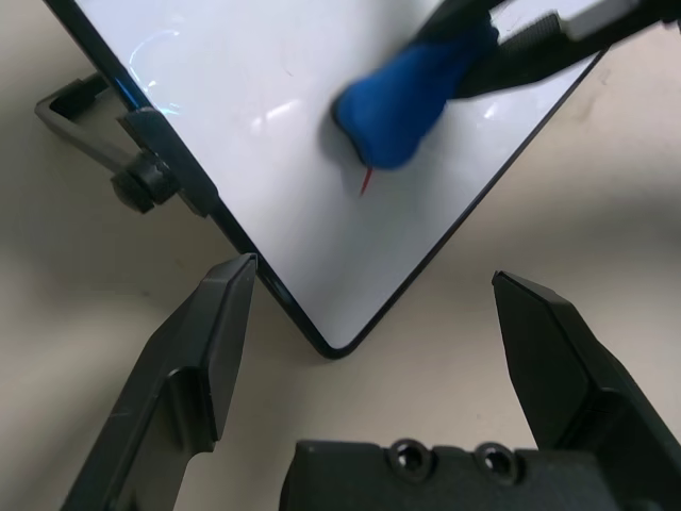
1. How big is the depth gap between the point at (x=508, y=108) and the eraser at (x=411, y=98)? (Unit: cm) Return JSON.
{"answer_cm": 4.9}
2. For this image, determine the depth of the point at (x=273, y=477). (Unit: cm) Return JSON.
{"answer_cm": 16.4}
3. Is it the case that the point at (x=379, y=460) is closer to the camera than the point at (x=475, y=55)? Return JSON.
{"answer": true}
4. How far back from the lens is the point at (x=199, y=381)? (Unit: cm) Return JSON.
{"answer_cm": 7.7}
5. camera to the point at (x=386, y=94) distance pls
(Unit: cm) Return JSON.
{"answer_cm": 16.1}
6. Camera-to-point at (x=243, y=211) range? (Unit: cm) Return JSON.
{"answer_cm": 13.0}
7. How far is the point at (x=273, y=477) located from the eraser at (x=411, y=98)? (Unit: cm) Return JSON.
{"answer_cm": 15.9}
